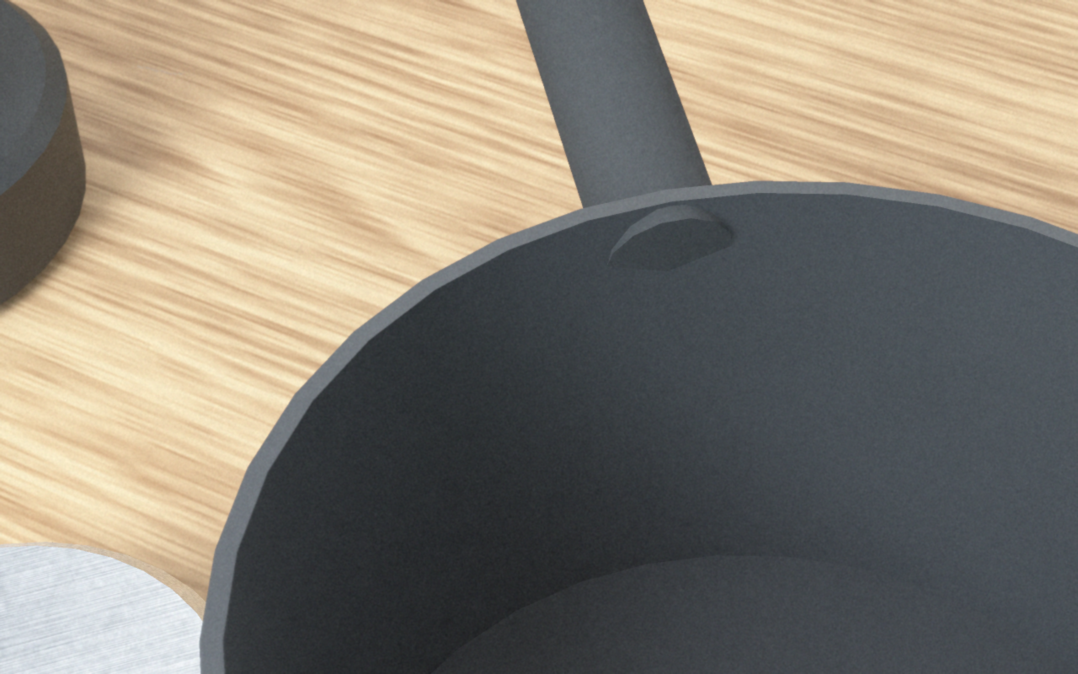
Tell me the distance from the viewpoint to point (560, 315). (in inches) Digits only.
12.2
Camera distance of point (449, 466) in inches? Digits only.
12.4
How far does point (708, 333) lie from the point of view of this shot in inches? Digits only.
12.8
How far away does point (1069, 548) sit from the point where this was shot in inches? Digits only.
13.1
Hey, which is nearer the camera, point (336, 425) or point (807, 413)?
point (336, 425)
